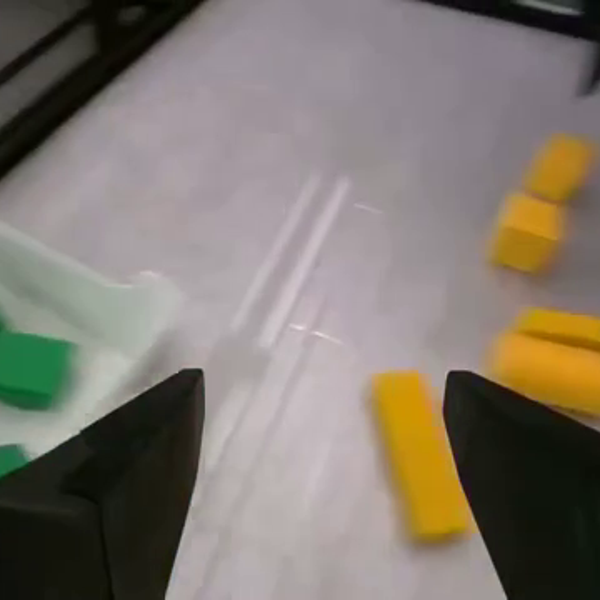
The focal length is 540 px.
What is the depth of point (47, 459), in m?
0.070
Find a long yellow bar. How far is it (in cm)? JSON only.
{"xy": [420, 450], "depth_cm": 24.1}
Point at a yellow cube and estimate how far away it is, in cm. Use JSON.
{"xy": [527, 232], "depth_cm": 30.3}
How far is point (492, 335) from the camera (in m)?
0.297
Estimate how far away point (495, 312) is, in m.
0.306
